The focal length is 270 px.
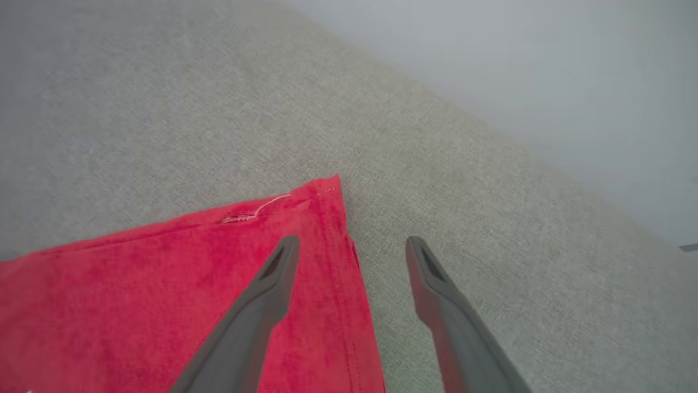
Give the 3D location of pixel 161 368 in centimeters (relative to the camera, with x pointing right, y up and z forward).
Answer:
(-10.1, -9.4, 14.2)

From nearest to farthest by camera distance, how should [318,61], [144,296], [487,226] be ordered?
[144,296], [487,226], [318,61]

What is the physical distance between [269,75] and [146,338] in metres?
0.20

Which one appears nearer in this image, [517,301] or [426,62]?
[517,301]

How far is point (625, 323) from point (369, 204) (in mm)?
202

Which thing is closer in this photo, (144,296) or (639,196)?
(144,296)

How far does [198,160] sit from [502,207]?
22.3cm

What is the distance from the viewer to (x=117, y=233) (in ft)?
0.54

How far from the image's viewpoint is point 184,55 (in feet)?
0.73

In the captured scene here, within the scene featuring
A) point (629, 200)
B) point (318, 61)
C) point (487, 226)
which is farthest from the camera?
point (629, 200)

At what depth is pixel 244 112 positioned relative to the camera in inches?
8.11

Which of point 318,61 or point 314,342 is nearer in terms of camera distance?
point 314,342

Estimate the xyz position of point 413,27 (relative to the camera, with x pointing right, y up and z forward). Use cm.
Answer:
(7.8, 20.0, 32.0)

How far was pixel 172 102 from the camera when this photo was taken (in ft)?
0.67

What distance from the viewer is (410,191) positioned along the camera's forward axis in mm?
197

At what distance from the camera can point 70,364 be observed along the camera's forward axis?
137 mm

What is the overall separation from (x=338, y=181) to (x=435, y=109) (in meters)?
0.11

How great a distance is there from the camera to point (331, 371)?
15.1 cm

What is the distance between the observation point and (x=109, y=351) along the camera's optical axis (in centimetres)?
14.3

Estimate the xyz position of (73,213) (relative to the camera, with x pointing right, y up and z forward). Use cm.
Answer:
(-17.5, -1.1, 16.6)

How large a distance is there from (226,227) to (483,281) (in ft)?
0.56

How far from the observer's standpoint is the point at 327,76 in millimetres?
233

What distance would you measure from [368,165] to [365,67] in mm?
98
